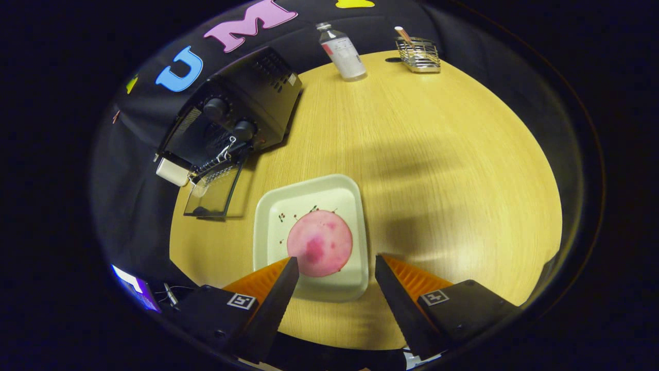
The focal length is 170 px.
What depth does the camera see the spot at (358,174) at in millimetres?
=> The distance between the lens and the spot at (358,174) is 199 millimetres.
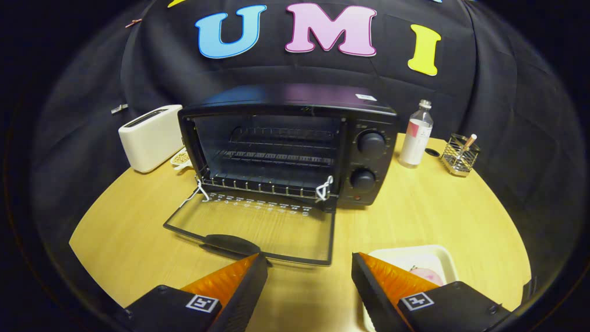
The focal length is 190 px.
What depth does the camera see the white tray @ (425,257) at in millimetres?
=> The distance between the lens and the white tray @ (425,257) is 209 millimetres.
